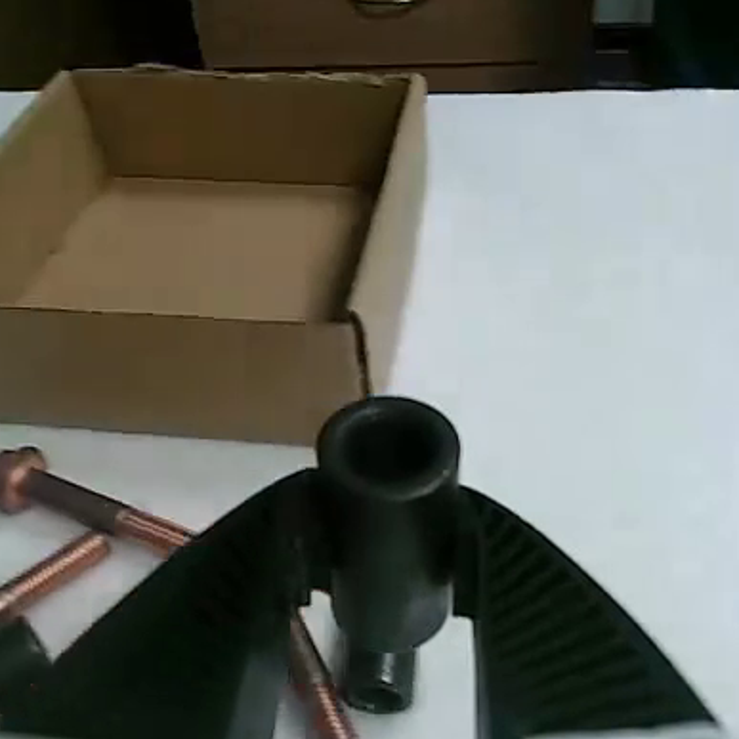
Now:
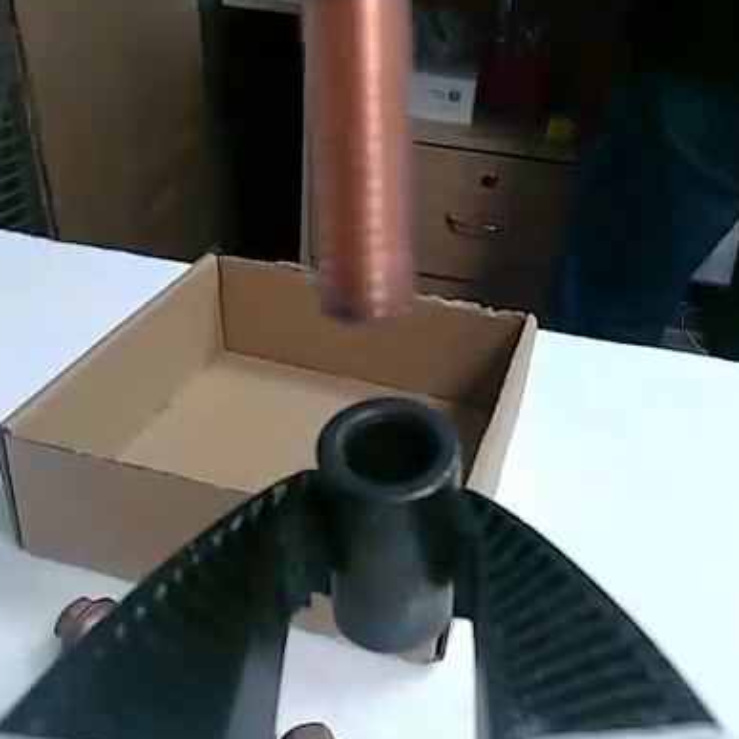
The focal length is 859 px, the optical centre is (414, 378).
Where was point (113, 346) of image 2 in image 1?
out of view
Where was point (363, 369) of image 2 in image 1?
[261, 171]
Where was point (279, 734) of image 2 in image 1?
hidden
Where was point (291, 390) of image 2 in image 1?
[188, 206]
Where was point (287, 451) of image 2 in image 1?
[193, 269]
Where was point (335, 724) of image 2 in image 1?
hidden
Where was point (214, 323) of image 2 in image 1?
[91, 148]
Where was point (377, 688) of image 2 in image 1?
hidden
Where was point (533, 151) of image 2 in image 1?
out of view
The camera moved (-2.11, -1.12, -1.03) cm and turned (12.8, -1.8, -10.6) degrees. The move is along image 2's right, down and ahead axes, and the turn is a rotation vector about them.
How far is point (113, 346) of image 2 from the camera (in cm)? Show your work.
Same point in image 1: out of view, so can't triangulate
Depth ≈ 32.9 cm
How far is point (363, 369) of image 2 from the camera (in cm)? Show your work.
Same point in image 1: (261, 171)
Lens distortion: small
Without the rotation = (261, 171) rotated by (-12.8, 1.8, 10.6) degrees = (315, 345)
Parallax in x = 315 - 363 = -48 px
Pixels from centre = 315 - 414 = -99 px
Depth = (focal length · move right - pixels from centre · move ahead) / parallax = (859 · (-2.11) - (-99) · (-1.03)) / (-48) = (-1812.49 - 101.97) / (-48) = -1914.46 / (-48) = 39.9 cm
